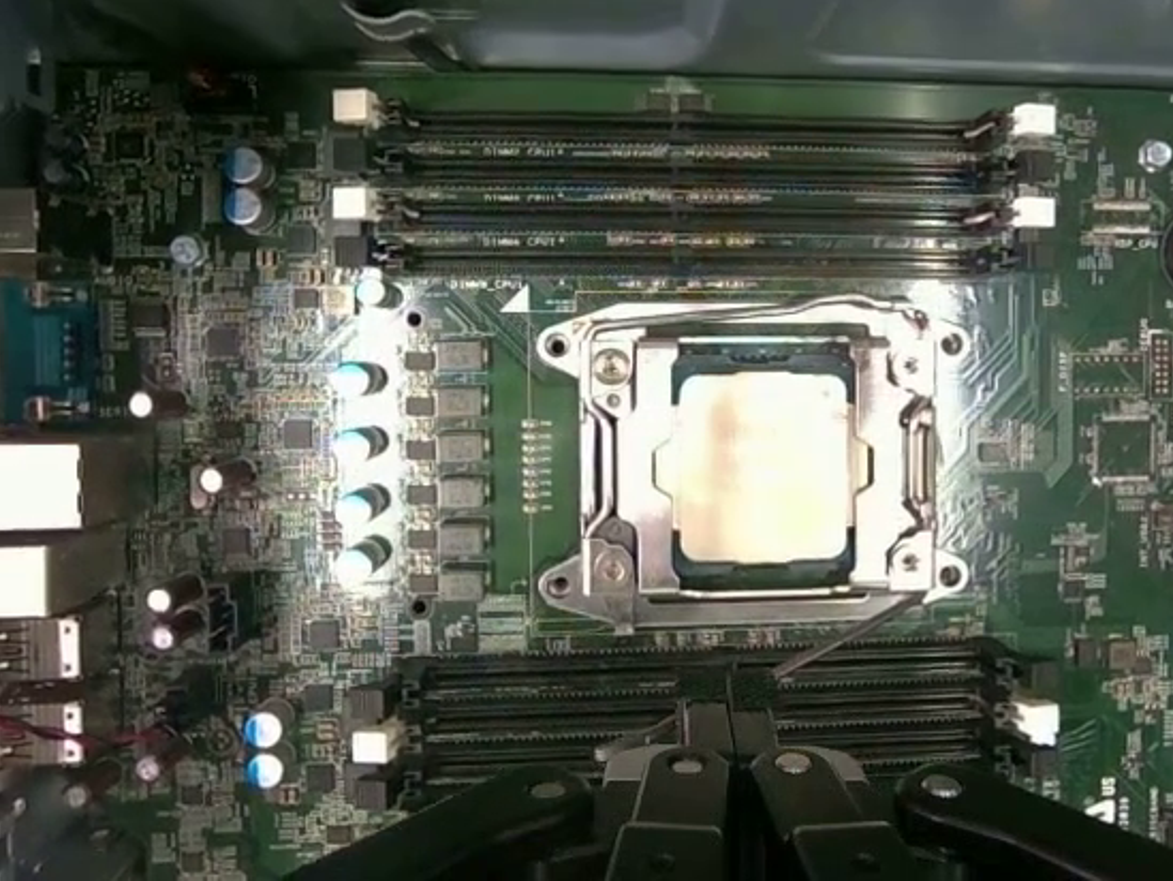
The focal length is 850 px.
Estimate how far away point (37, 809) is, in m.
0.180
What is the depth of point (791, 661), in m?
0.204
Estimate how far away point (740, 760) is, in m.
0.121
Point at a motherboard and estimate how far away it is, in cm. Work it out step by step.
Position in the image: (550, 398)
Endpoints: (655, 80), (655, 725)
Apparent size = 725 - 80 = 645 px
Actual size ~ 15.2 cm
Depth = focal length * actual size / apparent size = 850 * 15.2 / 645 = 20.0 cm
